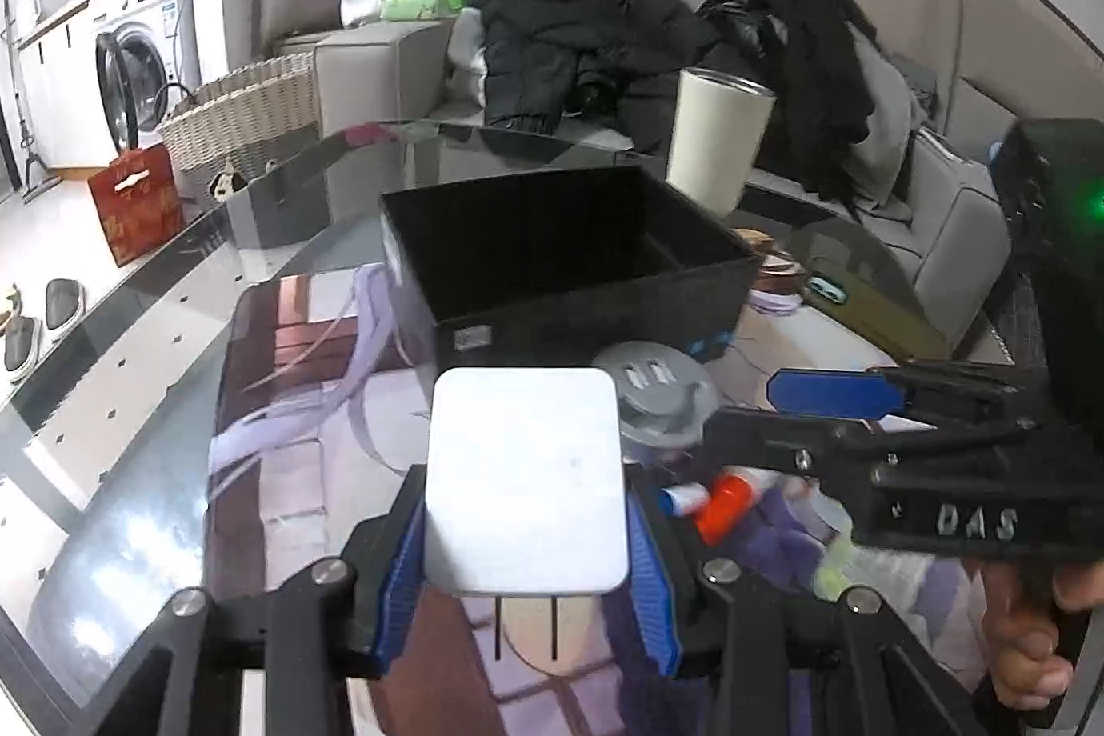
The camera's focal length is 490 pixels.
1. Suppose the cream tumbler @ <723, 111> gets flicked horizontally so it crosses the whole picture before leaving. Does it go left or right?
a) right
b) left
b
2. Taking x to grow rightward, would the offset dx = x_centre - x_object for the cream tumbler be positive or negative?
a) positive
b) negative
b
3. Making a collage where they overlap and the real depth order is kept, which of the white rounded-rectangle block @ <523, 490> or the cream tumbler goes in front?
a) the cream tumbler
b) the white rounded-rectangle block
b
